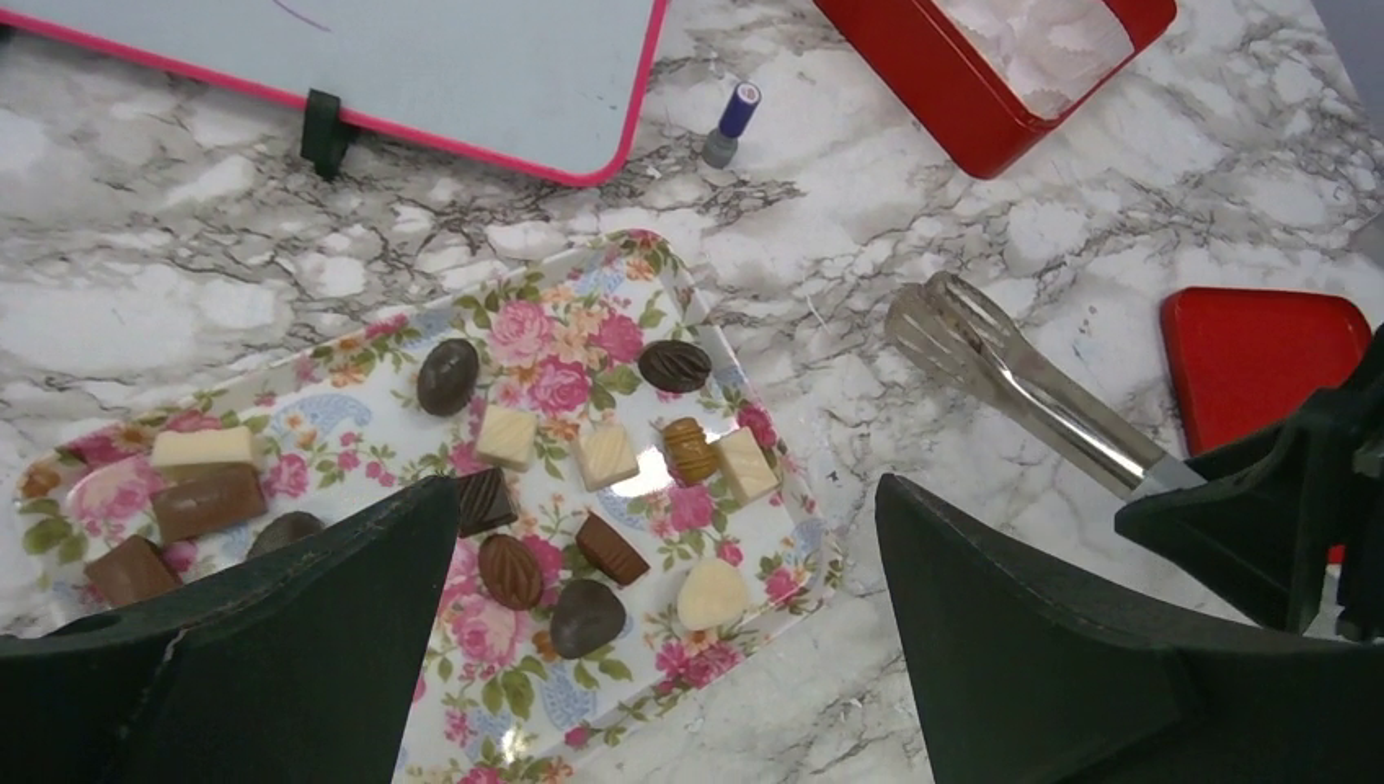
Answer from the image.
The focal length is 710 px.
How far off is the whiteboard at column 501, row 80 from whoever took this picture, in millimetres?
322 mm

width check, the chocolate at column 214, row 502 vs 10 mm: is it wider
yes

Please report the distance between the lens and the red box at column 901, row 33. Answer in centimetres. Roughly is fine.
43 cm

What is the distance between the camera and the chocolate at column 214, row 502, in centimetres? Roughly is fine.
28 cm

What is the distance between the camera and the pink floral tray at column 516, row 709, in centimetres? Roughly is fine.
31 cm

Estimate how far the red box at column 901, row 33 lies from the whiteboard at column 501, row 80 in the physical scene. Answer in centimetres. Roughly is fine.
25 cm

